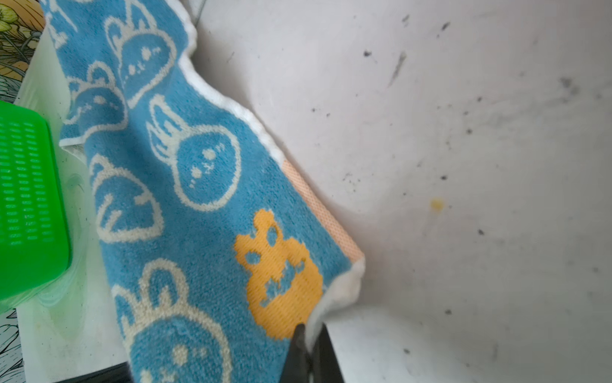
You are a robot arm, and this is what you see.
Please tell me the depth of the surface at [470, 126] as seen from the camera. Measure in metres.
0.083
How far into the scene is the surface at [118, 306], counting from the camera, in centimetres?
13.8
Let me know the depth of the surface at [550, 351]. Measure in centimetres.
7.4
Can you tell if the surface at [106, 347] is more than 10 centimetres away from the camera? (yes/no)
Yes.
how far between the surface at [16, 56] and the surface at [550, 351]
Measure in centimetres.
65.2
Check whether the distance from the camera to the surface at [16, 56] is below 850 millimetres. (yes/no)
Yes.
